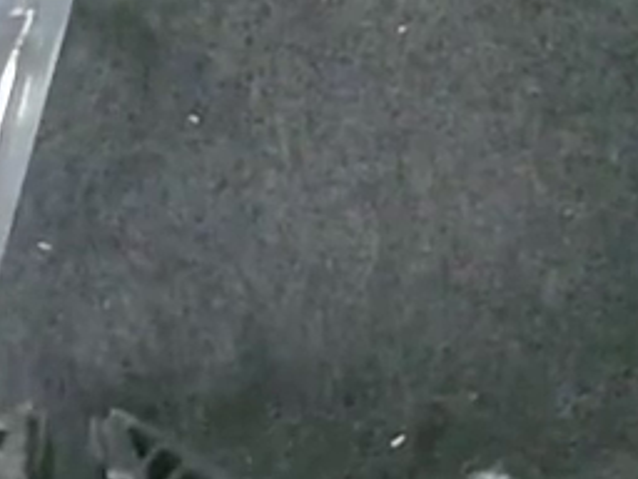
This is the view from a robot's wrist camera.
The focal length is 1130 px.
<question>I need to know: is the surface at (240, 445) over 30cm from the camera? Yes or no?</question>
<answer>No</answer>
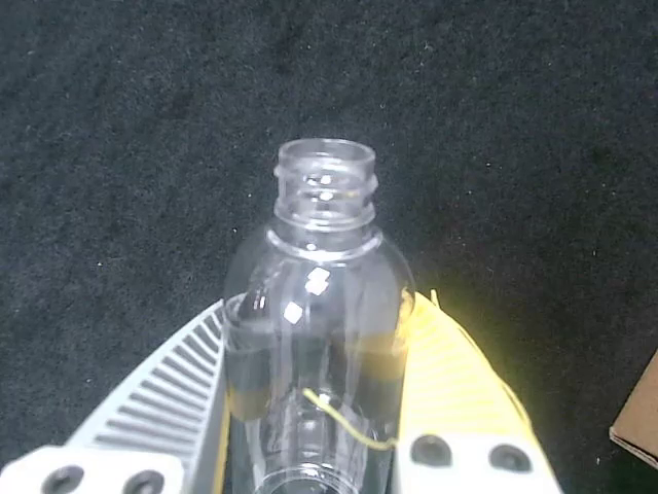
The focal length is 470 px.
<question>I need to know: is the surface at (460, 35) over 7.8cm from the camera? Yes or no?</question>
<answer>Yes</answer>
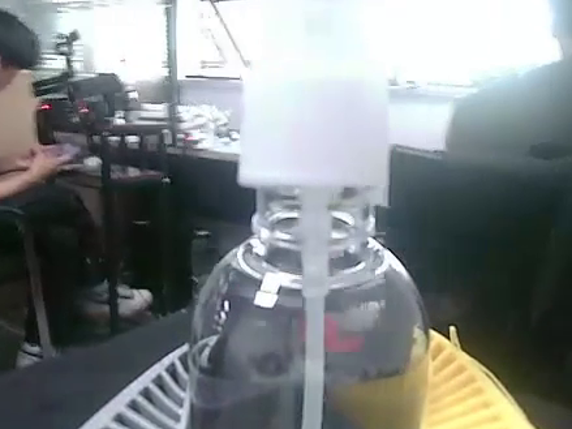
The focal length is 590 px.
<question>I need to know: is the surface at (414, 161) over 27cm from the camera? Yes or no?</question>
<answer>Yes</answer>
